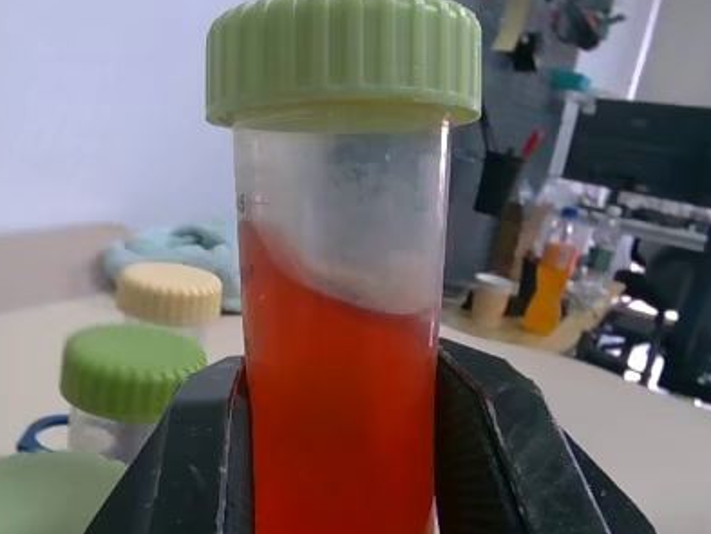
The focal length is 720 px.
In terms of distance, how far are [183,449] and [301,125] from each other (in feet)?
0.127

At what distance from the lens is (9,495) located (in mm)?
99

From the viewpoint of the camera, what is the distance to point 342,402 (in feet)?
0.275

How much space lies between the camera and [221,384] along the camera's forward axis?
85 millimetres

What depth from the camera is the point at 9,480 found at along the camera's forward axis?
102 mm

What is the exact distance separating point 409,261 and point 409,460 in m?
0.024

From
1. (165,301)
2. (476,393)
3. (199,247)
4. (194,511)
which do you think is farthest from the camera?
(199,247)

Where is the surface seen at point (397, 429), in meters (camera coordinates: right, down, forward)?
(0.005, 0.020, 0.086)

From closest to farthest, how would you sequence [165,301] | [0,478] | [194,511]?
[194,511] → [0,478] → [165,301]

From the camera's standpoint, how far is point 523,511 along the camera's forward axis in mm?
64

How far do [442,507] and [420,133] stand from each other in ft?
0.150

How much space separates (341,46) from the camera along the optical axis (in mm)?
77

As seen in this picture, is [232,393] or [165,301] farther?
[165,301]

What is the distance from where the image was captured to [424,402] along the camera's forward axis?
89 mm

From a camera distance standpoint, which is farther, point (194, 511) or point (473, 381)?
point (473, 381)

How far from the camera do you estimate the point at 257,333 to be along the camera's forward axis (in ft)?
0.292

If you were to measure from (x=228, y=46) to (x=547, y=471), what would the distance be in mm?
57

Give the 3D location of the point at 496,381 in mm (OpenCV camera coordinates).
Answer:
(16, 13, 84)

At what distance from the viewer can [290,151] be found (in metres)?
0.083

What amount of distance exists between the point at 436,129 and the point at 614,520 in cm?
4.7

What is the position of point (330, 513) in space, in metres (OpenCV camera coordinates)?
(-0.003, 0.030, 0.085)

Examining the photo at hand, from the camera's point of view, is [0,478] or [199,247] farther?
[199,247]

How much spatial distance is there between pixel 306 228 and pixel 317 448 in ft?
0.086
